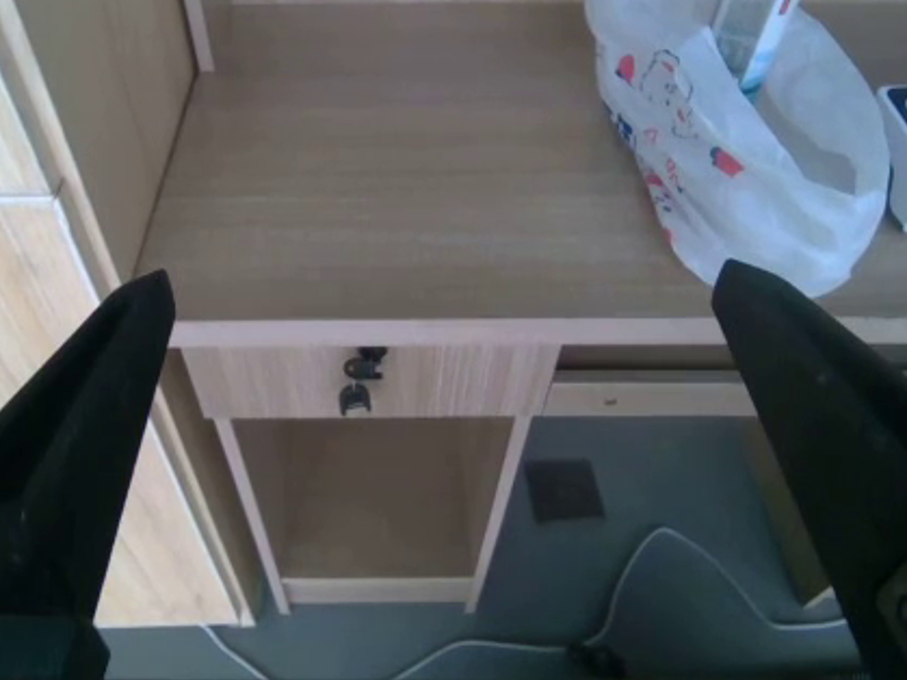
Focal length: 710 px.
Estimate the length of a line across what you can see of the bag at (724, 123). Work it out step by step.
Real span ~ 18.7 cm
Edges: (637, 165), (854, 63)
Span in pixels = sqrt((854 - 637)**2 + (165 - 63)**2) = 240 px
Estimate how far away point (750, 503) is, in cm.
109.7
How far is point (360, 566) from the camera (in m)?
0.943
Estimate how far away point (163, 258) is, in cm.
52.6
